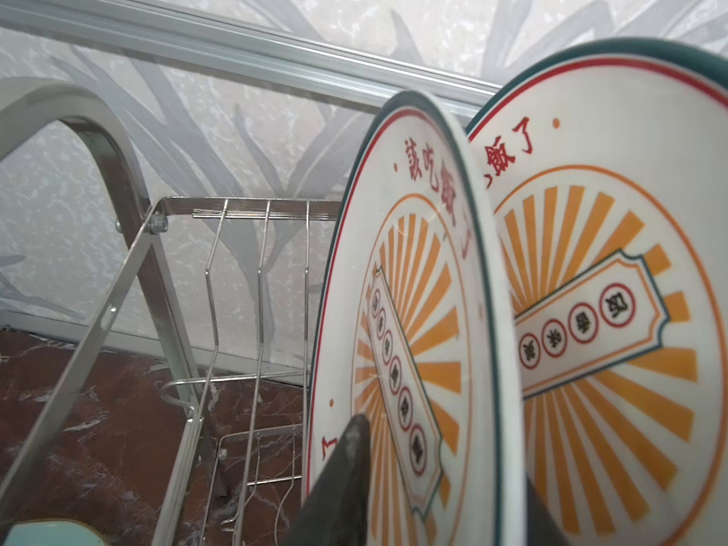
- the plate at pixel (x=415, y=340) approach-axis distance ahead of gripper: 3 cm
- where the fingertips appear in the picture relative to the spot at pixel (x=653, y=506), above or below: above
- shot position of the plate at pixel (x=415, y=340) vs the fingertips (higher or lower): higher
